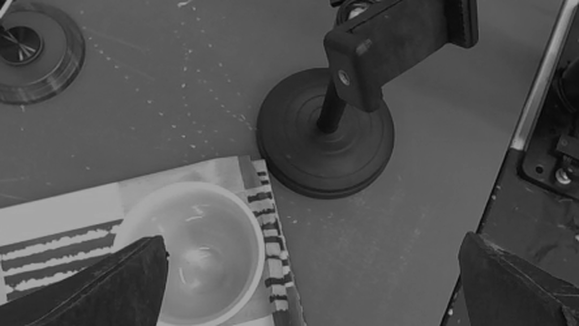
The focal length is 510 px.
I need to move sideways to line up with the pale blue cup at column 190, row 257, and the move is 8.5 cm left.
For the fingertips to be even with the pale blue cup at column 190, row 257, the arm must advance 11.0 cm.
